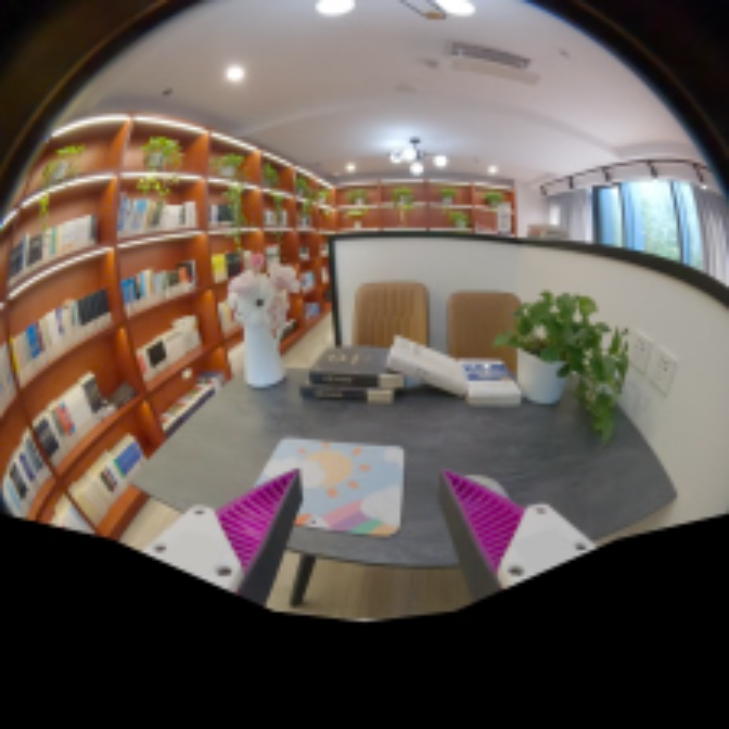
The grey worktop located at (554, 457) is how far from the camera in inches? Number only. -> 17.7
Say whether the pale mouse mat located at (346, 483) sits closer to the lens than pixel (418, 265) does. (Y/N) -> Y
Say whether pixel (571, 489) is located less than 30 inches from the camera that shot this. (Y/N) -> Y
